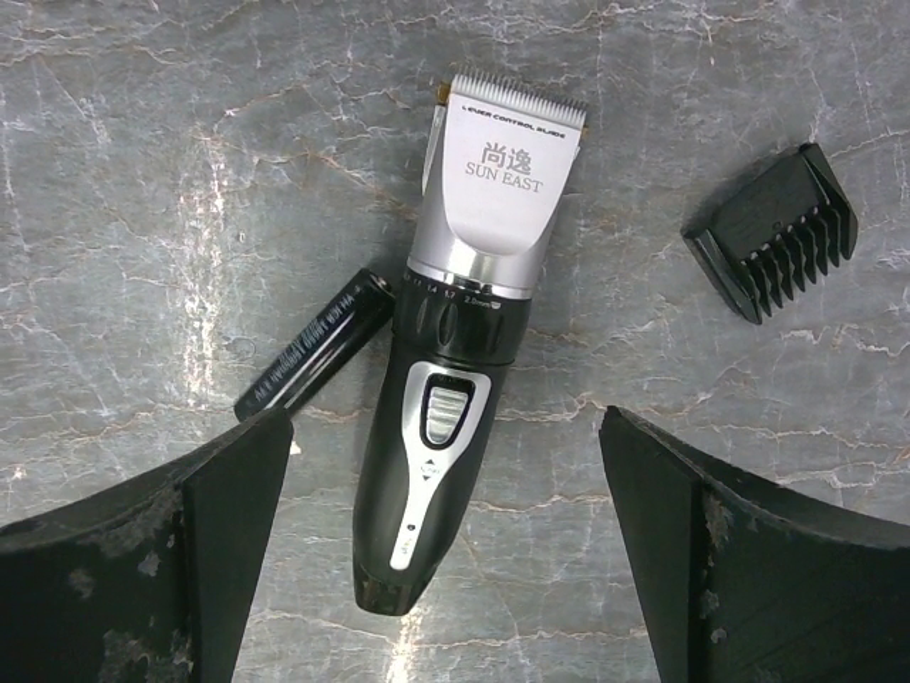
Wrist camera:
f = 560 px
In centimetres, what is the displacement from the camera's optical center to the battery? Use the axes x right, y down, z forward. [-3.0, -1.0, 17.7]
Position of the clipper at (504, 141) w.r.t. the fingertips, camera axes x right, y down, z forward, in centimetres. [1.6, -7.6, 0.4]
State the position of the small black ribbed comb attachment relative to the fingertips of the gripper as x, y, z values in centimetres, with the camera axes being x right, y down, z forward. [11.5, -5.9, 3.7]
